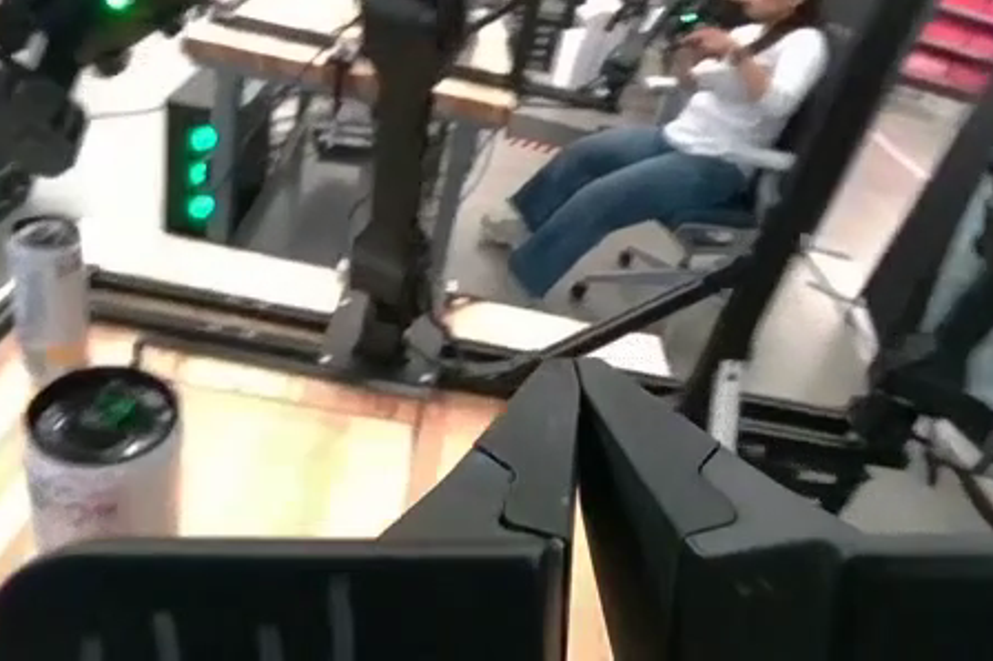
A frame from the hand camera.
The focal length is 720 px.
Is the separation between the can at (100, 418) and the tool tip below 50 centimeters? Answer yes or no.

Yes

